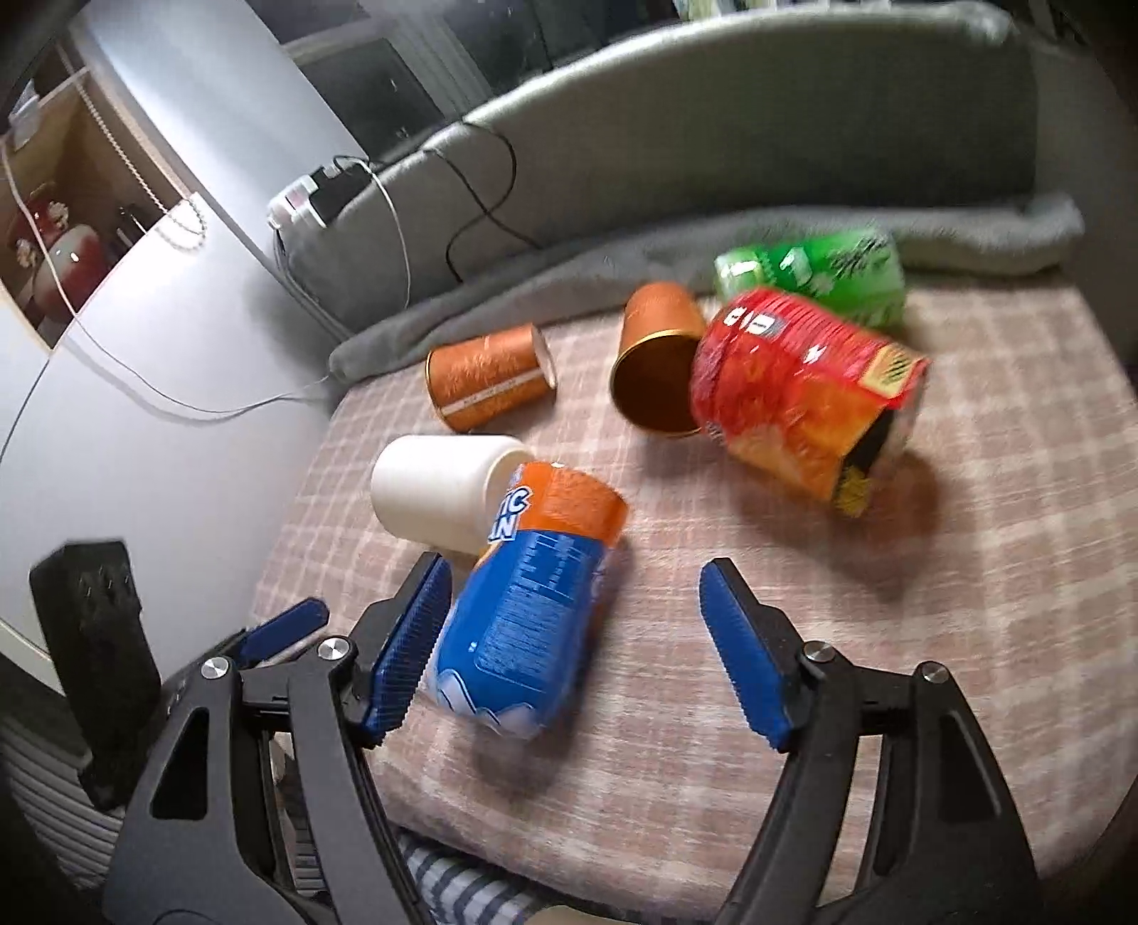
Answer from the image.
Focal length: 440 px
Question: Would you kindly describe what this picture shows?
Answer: A two-fingered gripper with blue pads faces several colourful cups and containers lying on a checked cloth surface, with a grey padded backrest behind them.

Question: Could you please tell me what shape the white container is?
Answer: The white container is roughly cylindrical.

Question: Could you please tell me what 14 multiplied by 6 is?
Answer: It is 84.

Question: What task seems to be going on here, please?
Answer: A gripper seems to be about to pick up or sort the cups and containers.

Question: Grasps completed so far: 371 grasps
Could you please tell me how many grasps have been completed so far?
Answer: 371 grasps

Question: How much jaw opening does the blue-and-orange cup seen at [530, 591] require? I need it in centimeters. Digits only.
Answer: 5.8

